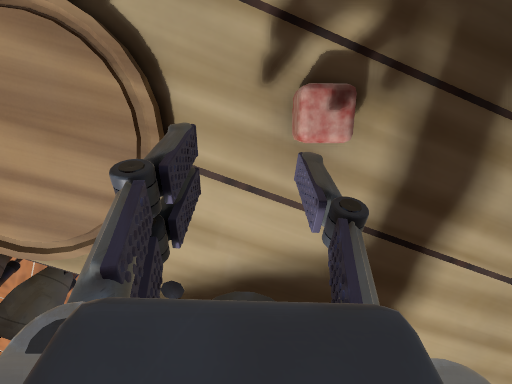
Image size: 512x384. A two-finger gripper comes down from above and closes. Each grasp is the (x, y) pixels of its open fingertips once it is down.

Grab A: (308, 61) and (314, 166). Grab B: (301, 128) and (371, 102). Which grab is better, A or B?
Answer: A

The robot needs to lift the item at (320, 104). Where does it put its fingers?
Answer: [[275, 104], [359, 124]]

